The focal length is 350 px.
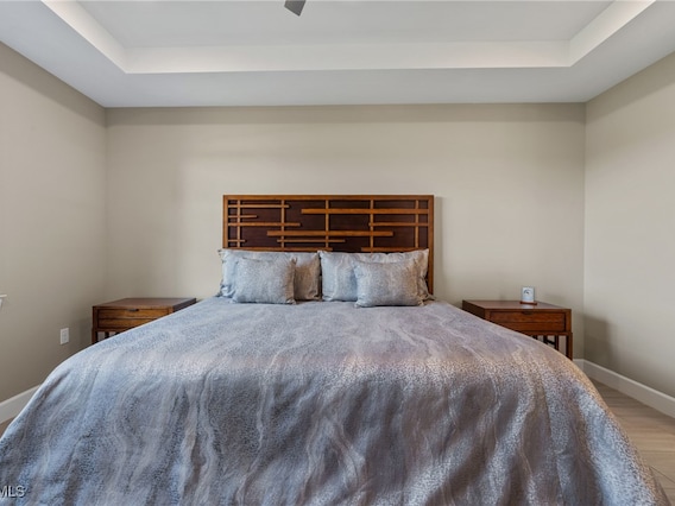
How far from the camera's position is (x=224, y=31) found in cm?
239

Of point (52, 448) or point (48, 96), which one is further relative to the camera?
point (48, 96)

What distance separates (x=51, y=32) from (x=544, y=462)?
11.1 feet

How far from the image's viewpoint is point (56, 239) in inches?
104

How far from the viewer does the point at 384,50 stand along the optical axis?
2554 millimetres

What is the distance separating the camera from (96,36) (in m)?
2.26

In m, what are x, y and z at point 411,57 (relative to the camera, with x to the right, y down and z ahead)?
(0.54, -1.42, 2.55)

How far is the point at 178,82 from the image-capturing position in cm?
271

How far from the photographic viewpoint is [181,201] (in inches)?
127

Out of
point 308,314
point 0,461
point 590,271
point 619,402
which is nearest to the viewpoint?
point 0,461

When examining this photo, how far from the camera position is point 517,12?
2.29m

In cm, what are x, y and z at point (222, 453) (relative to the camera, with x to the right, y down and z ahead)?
(-41, 72, 122)

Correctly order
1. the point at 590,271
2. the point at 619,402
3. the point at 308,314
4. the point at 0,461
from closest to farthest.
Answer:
the point at 0,461 → the point at 308,314 → the point at 619,402 → the point at 590,271

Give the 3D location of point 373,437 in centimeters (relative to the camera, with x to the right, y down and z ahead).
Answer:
(13, 66, 125)

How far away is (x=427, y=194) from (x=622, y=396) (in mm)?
2207

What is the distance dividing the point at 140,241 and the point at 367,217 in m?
2.16

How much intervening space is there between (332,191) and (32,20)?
7.53 feet

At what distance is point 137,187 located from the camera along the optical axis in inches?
127

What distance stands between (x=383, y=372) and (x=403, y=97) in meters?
2.55

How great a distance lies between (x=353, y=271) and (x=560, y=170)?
218 cm

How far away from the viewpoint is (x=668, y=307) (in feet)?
8.27

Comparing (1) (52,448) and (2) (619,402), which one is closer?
(1) (52,448)
